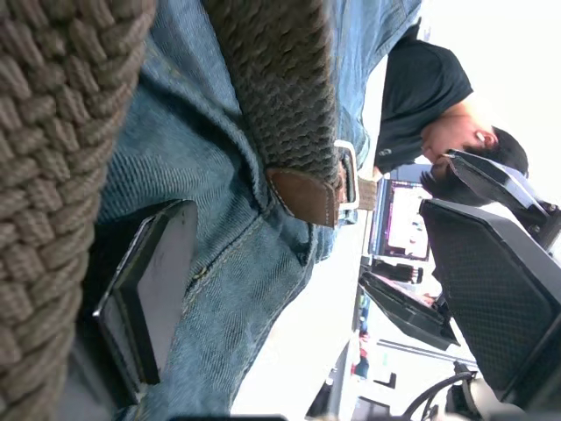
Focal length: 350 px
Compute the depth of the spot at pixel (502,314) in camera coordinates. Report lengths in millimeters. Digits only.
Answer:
67
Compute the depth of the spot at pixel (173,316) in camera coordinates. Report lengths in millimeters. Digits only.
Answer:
76
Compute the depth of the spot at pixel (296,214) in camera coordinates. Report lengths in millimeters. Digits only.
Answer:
150
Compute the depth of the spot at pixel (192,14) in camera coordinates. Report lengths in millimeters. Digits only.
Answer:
85
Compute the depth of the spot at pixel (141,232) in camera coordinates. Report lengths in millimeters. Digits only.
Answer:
67
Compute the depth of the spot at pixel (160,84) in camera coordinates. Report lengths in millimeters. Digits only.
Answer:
82
